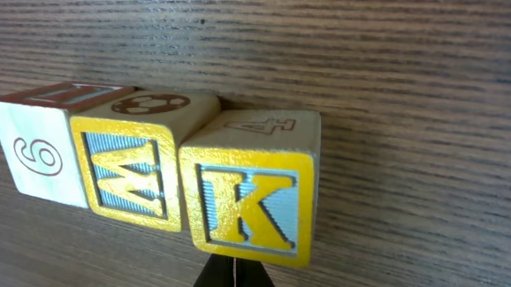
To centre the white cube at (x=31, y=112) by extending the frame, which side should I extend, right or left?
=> Left.
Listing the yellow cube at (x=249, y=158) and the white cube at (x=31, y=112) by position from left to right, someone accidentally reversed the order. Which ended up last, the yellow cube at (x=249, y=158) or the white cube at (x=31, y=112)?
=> The white cube.
